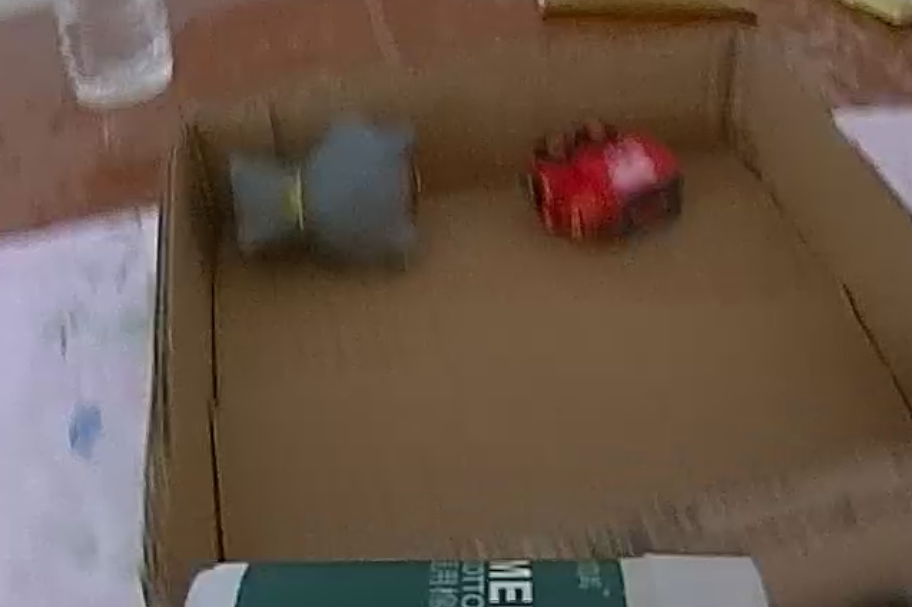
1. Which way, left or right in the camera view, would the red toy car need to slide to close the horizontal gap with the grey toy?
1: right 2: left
2: left
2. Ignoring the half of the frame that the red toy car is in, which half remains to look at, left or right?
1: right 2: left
2: left
